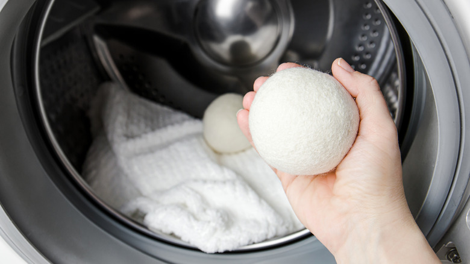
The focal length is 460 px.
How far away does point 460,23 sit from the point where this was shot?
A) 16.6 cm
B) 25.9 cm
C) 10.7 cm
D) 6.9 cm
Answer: B
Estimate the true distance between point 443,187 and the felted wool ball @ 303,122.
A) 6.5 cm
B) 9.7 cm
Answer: B
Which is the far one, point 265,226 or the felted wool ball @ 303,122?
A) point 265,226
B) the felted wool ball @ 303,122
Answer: A
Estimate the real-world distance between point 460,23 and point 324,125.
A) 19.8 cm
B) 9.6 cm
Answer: B
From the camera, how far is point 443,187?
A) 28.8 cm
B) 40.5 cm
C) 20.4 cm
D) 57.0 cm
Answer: A
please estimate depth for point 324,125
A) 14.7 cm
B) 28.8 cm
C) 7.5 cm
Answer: B
